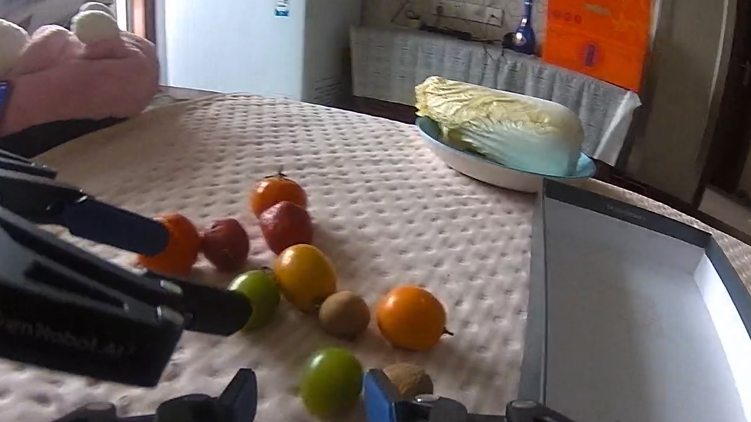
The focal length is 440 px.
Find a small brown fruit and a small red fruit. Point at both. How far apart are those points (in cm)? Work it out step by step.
Small brown fruit: at (345, 315), depth ~ 21.5 cm
Small red fruit: at (225, 245), depth ~ 25.7 cm
Gap across the image ~ 7.6 cm
Depth gap = 25.7 - 21.5 = 4.2 cm
Total distance = sqrt(gap across the image**2 + depth gap**2) = sqrt(7.6**2 + 4.2**2) = 8.7 cm
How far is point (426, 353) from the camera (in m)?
0.22
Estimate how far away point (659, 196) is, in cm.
158.4
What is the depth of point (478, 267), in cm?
28.4
